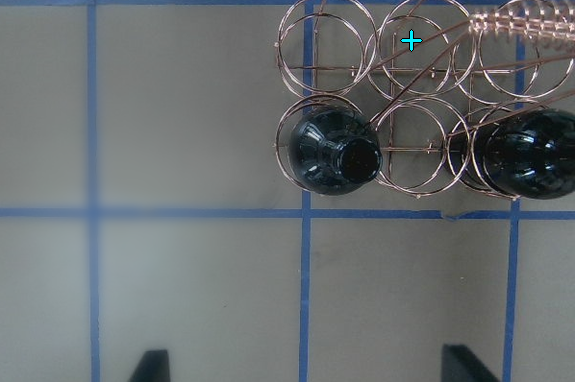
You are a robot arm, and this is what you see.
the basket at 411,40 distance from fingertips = 0.43 m
